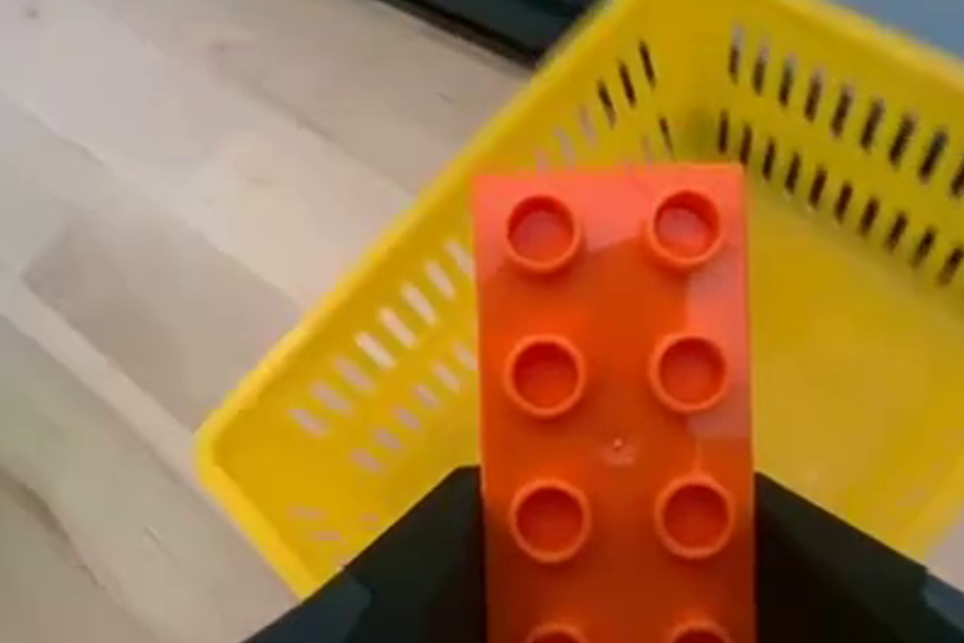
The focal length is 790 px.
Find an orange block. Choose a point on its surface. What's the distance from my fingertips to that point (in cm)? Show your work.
Where the fingertips would meet: at (609, 507), depth ≈ 10.9 cm
Orange block: at (609, 244), depth ≈ 8.7 cm
Ahead = object depth - fingertip depth = 8.7 - 10.9 = -2.2 cm
Right of the fingertips ≈ -0.2 cm
Down from the fingertips ≈ -3.3 cm
Straight-line distance = sqrt(ahead^2 + right^2 + down^2) = sqrt((-2.2)^2 + (-0.2)^2 + (-3.3)^2) = 4.0 cm
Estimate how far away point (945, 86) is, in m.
0.140
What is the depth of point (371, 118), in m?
0.235
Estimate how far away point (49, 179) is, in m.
0.256
